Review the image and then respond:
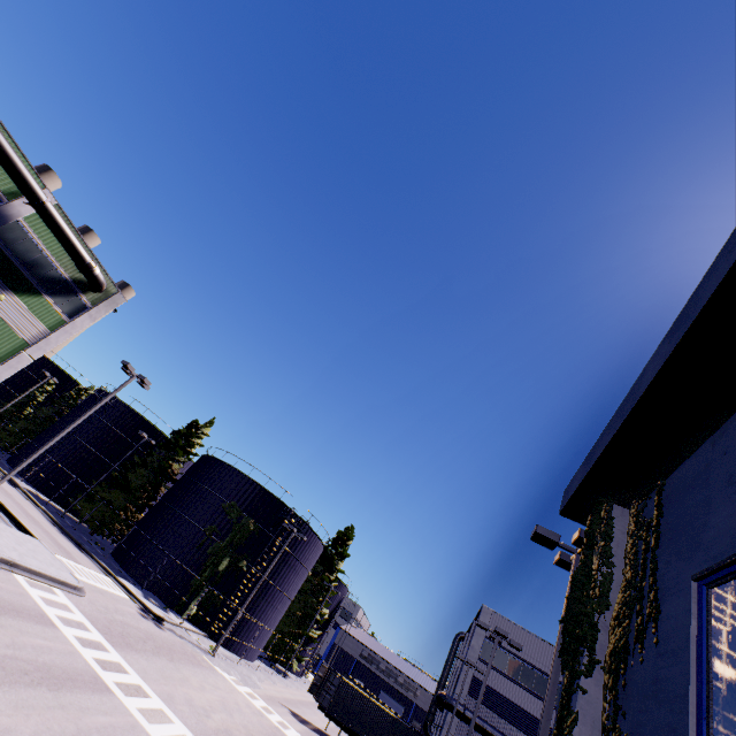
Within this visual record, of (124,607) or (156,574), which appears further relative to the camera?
(156,574)

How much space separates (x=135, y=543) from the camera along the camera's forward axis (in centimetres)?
3491

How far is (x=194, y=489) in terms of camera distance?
37750mm

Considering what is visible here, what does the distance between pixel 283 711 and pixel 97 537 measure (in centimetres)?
2632

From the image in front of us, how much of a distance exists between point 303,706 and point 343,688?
7.40m

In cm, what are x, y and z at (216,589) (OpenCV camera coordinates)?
(-1350, 1976, 3284)

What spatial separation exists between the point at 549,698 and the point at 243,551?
32.5 metres

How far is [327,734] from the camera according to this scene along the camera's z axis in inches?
1203

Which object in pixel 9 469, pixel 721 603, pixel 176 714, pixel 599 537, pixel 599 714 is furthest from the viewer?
pixel 9 469

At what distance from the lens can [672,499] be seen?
6488 millimetres

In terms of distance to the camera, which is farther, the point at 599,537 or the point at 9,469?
the point at 9,469

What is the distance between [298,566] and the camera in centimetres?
3853

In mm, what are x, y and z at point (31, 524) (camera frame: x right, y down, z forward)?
(-23437, 10937, 25641)

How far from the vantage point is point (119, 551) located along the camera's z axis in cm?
3512

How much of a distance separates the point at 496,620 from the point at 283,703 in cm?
2004

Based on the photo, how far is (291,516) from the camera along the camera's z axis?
3800 cm

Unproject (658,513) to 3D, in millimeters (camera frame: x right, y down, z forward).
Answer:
(5221, 2616, 6617)

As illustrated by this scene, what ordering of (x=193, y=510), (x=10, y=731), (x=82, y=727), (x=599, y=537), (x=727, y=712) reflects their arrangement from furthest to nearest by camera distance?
(x=193, y=510) → (x=82, y=727) → (x=10, y=731) → (x=599, y=537) → (x=727, y=712)

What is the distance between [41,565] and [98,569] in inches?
421

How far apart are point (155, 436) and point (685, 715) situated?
52813 mm

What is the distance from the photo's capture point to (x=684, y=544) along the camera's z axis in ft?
18.3

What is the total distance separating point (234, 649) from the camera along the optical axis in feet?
108
